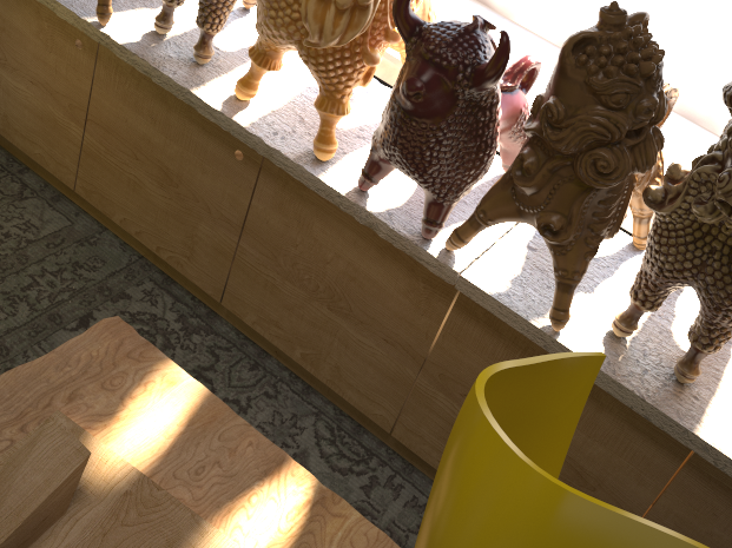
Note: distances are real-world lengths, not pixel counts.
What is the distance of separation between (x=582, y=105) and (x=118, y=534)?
90cm

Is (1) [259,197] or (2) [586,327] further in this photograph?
(1) [259,197]

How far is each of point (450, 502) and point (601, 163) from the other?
652mm

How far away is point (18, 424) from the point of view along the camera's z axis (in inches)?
61.8

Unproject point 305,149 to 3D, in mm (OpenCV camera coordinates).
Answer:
(-112, -233, 1934)

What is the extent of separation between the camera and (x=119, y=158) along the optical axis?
222 centimetres

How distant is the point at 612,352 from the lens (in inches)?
69.3

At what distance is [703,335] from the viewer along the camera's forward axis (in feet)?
5.51

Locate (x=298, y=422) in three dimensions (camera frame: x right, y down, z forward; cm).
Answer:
(-14, 30, 214)

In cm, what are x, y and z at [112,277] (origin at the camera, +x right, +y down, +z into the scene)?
(-56, 1, 228)

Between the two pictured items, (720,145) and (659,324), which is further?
(659,324)

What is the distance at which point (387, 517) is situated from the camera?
204cm

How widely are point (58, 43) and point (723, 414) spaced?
58.6 inches

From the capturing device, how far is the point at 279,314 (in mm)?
2141

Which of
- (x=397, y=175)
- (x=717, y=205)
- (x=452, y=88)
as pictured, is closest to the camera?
(x=717, y=205)

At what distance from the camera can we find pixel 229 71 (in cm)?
206

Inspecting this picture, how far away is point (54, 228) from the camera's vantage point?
2.34 metres

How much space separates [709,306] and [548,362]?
0.45 meters

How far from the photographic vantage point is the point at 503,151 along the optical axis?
2008 mm

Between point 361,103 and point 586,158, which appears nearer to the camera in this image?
point 586,158

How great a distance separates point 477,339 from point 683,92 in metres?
0.92

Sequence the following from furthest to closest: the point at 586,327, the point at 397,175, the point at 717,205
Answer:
the point at 397,175 > the point at 586,327 > the point at 717,205

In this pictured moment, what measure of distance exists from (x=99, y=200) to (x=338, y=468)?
80 centimetres
